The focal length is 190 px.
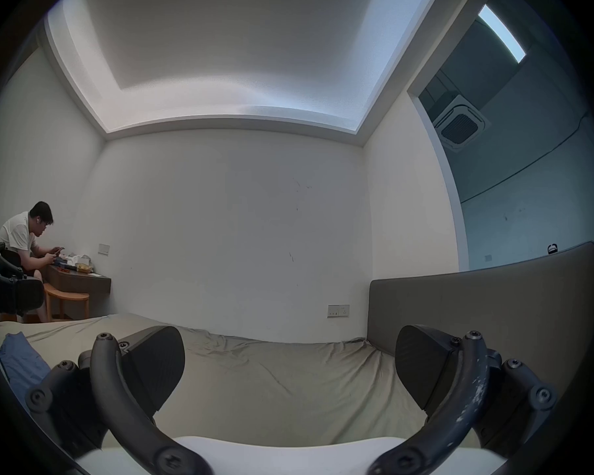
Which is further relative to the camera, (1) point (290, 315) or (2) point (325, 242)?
(2) point (325, 242)

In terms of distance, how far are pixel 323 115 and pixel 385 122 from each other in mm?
678

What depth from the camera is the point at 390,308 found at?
3.487 feet

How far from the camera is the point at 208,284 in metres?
1.252

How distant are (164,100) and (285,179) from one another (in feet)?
5.870

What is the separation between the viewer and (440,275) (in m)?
0.716

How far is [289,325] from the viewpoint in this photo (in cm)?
127.2

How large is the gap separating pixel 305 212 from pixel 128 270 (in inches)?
63.50

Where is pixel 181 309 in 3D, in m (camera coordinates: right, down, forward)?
(-0.873, 0.553, 1.171)

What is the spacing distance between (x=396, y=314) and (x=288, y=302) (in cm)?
74.4

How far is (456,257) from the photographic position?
26.61 inches

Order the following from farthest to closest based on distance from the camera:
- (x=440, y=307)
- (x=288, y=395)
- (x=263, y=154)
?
1. (x=263, y=154)
2. (x=440, y=307)
3. (x=288, y=395)

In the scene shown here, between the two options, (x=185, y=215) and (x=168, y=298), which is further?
(x=185, y=215)

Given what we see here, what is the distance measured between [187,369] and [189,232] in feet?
3.359

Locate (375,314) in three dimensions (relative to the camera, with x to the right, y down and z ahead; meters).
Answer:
(0.576, 0.563, 1.216)

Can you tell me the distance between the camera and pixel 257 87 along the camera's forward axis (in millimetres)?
1530

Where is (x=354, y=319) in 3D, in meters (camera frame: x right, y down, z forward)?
(0.455, 0.643, 1.345)

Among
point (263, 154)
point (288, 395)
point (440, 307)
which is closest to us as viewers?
point (288, 395)

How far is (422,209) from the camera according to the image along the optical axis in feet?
3.094

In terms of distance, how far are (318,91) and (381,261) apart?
1.773m

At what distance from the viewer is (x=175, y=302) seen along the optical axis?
117.6cm

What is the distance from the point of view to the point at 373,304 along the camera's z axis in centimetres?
127.8

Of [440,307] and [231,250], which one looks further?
[231,250]
